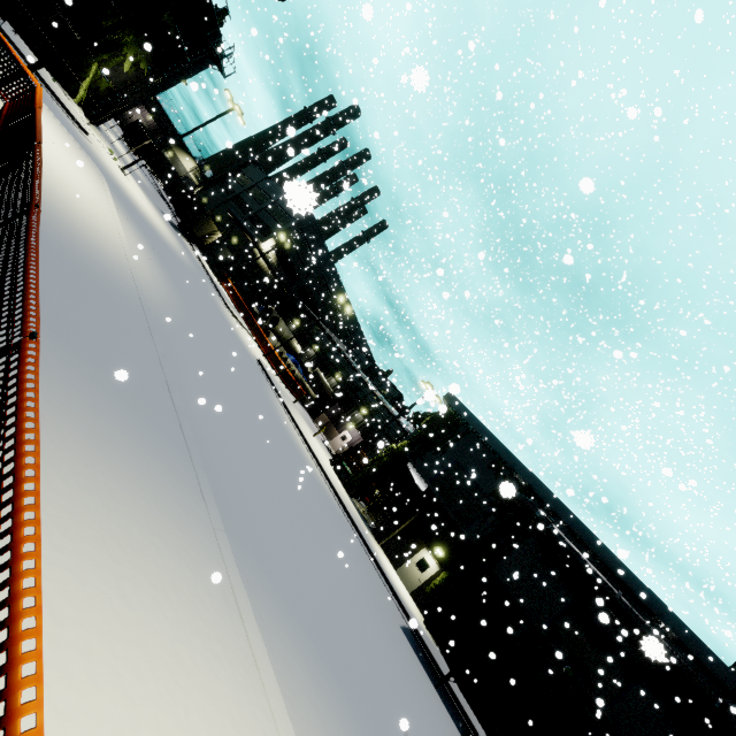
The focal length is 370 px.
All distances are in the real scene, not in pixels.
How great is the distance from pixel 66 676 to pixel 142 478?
2.70 m

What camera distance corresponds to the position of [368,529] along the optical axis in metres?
24.5

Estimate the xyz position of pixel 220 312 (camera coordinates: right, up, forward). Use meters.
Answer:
(-11.48, 4.33, 28.59)

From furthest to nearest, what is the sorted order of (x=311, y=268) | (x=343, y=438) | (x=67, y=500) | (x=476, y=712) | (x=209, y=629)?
(x=311, y=268)
(x=343, y=438)
(x=476, y=712)
(x=209, y=629)
(x=67, y=500)

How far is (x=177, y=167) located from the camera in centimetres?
7712

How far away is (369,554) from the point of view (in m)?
19.7

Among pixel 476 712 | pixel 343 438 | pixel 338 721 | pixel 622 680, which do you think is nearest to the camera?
pixel 338 721

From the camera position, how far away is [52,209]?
8.65m

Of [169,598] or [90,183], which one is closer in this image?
[169,598]

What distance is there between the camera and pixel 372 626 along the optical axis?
11.9m

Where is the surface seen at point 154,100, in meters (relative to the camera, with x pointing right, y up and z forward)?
(-39.93, 50.04, 68.88)

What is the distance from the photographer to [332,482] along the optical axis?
22906 millimetres

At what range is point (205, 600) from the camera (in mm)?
4715

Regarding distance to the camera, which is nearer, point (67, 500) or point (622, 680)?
point (67, 500)

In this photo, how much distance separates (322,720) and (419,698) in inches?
304

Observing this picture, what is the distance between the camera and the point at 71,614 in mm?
3043

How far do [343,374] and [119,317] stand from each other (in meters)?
36.8

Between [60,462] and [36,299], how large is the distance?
1.77m

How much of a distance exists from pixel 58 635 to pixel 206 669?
70.0 inches

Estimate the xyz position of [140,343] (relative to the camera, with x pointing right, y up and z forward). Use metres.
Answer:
(-5.18, 0.56, 8.39)

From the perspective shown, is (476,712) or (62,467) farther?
(476,712)

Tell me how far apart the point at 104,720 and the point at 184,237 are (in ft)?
160

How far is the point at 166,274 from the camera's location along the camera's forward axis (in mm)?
18172
